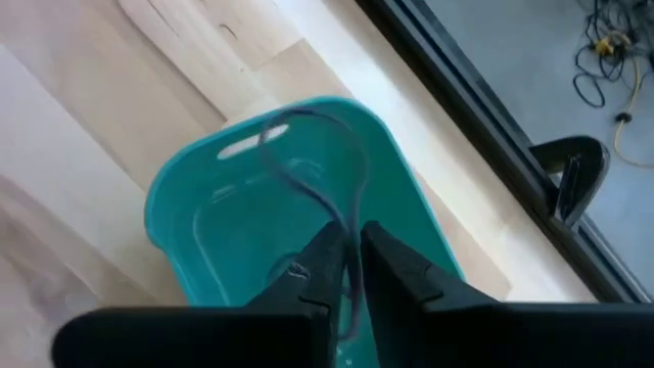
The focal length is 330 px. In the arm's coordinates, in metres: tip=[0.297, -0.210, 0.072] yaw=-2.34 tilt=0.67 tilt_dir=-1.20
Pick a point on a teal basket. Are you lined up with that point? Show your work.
Teal basket: pixel (228, 219)
Going straight down, the gripper lands at: (298, 247)
Gap right in the image ≈ -0.039 m
Gap up in the image ≈ 0.014 m
Image right, in the arm's axes = (cos(yaw), sin(yaw)) = (cos(-2.34), sin(-2.34)) = (-0.696, -0.718)
Image up, in the arm's axes = (-sin(yaw), cos(yaw)) = (0.718, -0.696)
Move = gap right × image right + gap up × image up = -0.039 × (-0.696, -0.718) + 0.014 × (0.718, -0.696) = (0.037, 0.018) m
New position = tip + move = (0.297, -0.210) + (0.037, 0.018) = (0.334, -0.192) m
Length of the move = √(0.037² + 0.018²) = 0.041 m
Lined up (within 0.02 m)? 0.041 ≥ 0.02, so no
